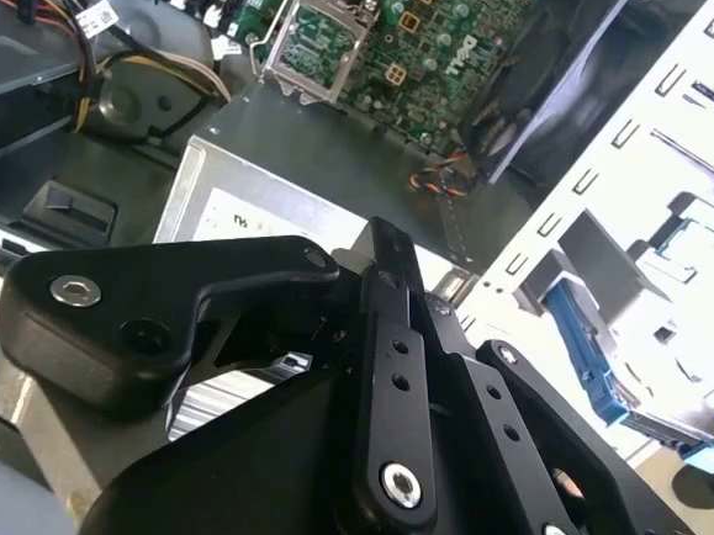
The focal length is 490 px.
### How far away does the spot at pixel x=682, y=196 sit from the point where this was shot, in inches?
14.2

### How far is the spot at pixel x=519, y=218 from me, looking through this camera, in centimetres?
21.1

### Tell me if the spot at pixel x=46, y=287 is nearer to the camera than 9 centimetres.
yes

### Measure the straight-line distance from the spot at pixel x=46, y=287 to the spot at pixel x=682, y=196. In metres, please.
0.417

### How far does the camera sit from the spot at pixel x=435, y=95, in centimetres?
32.6

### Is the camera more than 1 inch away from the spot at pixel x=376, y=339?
yes

